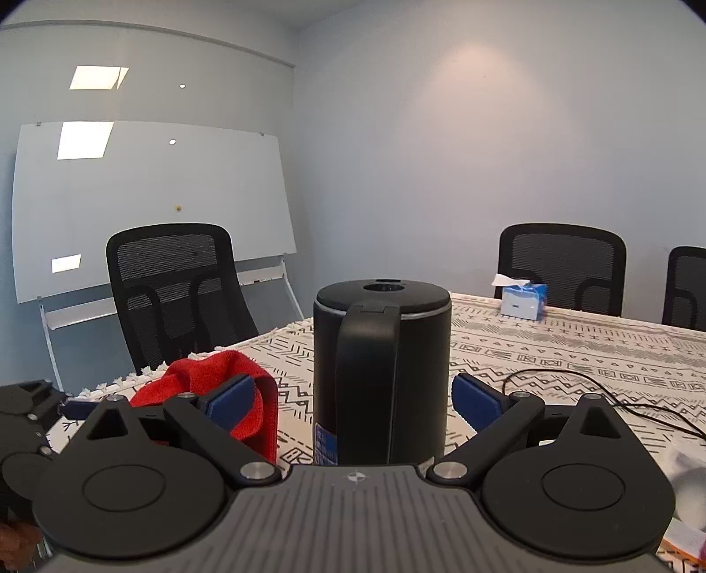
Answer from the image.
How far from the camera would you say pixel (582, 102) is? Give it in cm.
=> About 113.9 cm from the camera.
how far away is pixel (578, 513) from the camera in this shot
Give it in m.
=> 0.037 m.
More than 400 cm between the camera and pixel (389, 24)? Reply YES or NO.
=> NO
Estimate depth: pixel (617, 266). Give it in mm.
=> I'd estimate 765 mm.
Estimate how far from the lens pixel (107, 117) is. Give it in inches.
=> The camera is 45.6 in from pixel (107, 117).
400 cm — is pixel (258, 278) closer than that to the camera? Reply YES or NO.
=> YES
